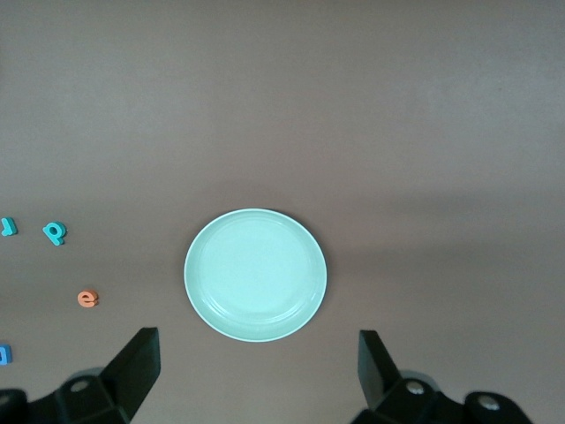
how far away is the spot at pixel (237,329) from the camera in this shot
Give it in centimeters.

The estimated depth of the spot at pixel (237,329) from the camera is 50.1 centimeters.

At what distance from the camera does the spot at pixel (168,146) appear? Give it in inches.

From the lens, the spot at pixel (168,146) is about 18.2 inches away.

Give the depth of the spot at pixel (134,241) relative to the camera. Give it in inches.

From where the picture was taken, the spot at pixel (134,241) is about 19.4 inches away.

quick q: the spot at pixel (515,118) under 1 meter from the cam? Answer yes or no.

yes

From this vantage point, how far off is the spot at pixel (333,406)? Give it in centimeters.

From where the picture was taken, the spot at pixel (333,406) is about 54.4 centimeters away.

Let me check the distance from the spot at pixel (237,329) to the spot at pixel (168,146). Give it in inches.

Between the spot at pixel (237,329) and the spot at pixel (168,146), the distance is 11.0 inches.

